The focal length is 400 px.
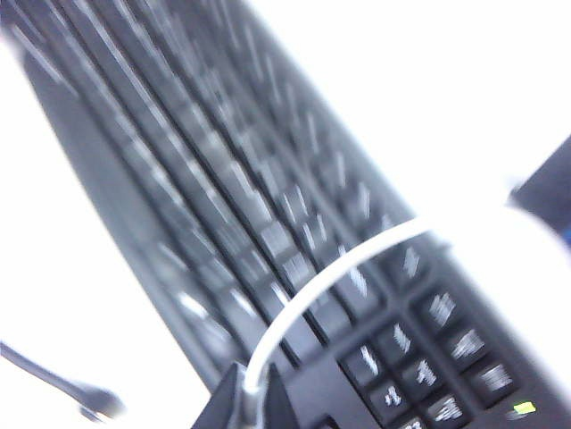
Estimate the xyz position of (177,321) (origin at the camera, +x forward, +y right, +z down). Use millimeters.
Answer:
(239, -67, 64)

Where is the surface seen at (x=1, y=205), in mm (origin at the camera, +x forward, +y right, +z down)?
(306, -217, -6)

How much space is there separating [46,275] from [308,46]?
0.777 ft

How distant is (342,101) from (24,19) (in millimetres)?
234

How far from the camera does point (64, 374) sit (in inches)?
10.88

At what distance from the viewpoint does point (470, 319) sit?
205 millimetres

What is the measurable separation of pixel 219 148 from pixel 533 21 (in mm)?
202

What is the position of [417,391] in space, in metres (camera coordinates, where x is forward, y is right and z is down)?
(0.204, 0.064, 0.089)

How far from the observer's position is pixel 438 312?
20.8cm

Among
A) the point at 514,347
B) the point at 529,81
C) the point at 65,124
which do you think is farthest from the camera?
the point at 65,124

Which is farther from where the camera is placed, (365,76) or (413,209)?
(365,76)

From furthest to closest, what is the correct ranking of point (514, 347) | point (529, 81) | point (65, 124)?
1. point (65, 124)
2. point (529, 81)
3. point (514, 347)

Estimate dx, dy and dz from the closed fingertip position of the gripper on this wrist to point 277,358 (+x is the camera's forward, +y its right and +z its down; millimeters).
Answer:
(124, 2, 41)

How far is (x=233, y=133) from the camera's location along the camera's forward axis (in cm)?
24.2

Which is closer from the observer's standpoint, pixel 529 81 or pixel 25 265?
pixel 529 81

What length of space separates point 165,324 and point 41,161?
158mm

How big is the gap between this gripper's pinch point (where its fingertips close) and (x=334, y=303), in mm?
126

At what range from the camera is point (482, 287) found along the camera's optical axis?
0.723 ft

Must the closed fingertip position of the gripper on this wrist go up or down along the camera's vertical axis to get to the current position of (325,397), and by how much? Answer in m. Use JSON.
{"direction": "down", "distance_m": 0.059}

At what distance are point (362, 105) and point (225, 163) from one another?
0.091m

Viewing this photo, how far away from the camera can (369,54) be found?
255 mm

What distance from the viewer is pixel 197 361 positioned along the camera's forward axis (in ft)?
0.765

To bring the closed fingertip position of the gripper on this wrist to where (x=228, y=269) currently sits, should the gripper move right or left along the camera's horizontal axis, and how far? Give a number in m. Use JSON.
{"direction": "left", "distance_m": 0.026}

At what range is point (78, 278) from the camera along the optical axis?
277mm

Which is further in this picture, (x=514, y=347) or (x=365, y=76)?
(x=365, y=76)

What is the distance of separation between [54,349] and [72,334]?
17mm

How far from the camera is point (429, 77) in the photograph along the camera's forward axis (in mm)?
247
